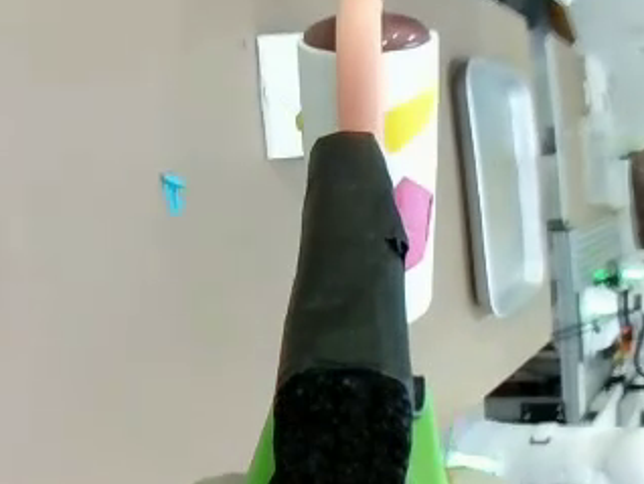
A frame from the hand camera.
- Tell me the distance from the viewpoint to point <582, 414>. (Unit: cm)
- Estimated at 225.9 cm.
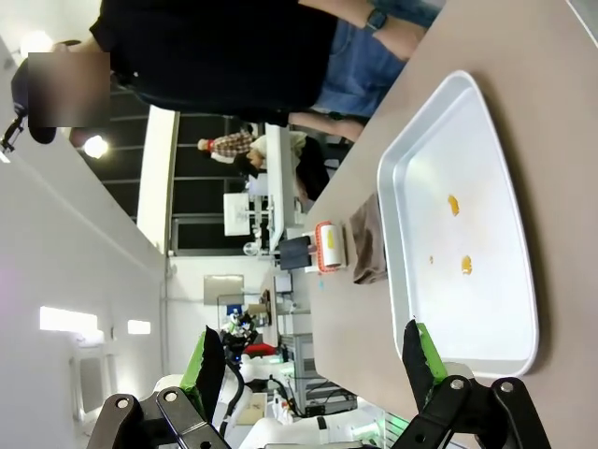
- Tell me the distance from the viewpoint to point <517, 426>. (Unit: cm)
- Estimated at 7.2 cm.
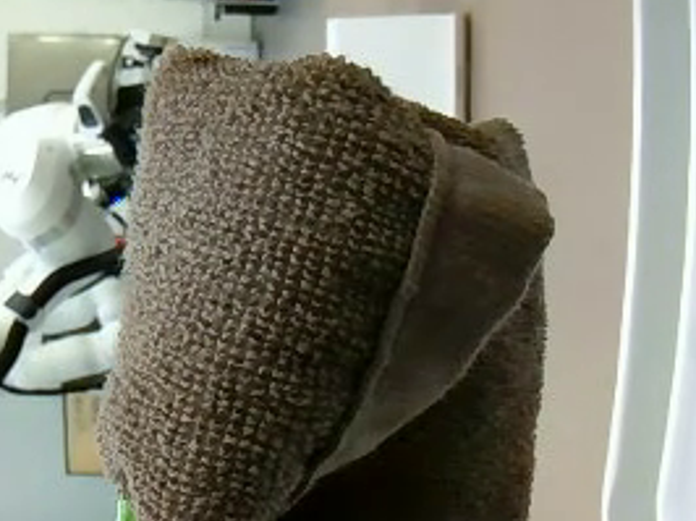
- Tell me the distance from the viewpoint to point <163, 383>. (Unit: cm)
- Estimated at 11.3 cm.
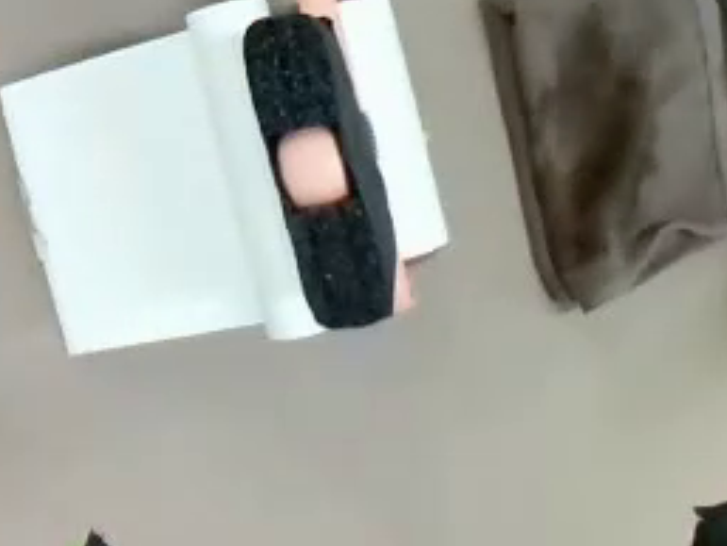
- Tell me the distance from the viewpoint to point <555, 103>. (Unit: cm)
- Estimated at 48.8 cm.
